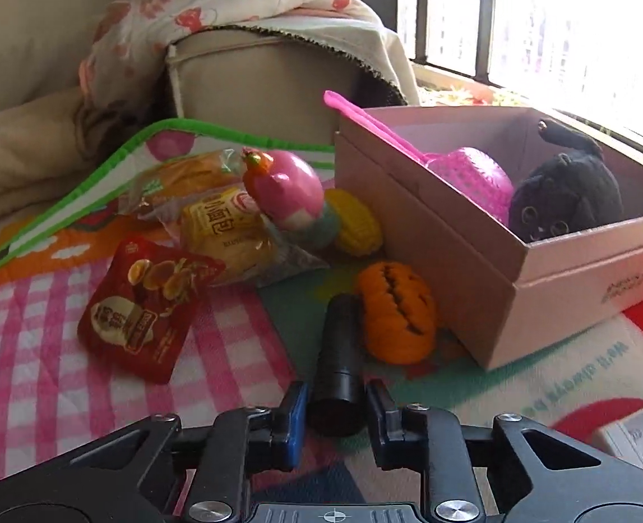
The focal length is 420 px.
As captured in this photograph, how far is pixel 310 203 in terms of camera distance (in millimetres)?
209

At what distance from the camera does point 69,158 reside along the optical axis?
460mm

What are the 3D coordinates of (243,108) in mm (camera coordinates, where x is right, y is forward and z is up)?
(-75, 380, 147)

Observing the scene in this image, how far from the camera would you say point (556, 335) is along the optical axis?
18.0 centimetres

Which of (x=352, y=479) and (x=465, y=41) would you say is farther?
(x=465, y=41)

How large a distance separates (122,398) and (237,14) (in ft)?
1.284

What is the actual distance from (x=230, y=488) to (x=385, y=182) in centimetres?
20.1

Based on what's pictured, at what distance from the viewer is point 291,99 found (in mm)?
391

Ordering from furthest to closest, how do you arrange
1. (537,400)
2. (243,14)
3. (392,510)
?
(243,14), (537,400), (392,510)

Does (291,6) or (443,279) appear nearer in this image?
(443,279)

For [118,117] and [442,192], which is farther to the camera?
[118,117]

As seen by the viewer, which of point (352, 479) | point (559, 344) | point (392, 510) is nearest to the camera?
point (392, 510)

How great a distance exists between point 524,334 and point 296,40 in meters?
0.329

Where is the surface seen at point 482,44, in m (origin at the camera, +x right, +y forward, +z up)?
(1.021, 2.316, 1.424)

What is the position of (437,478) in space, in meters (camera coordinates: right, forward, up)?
(0.021, 0.068, -0.040)

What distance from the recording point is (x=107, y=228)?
29.6 cm

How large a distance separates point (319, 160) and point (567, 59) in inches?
89.96

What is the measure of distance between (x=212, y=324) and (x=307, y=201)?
8.0 cm

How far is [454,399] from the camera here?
0.169 meters

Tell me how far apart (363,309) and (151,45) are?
1.226 ft

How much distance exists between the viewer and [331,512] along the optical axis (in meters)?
0.058

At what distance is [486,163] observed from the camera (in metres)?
0.252

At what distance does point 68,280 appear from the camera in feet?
0.806
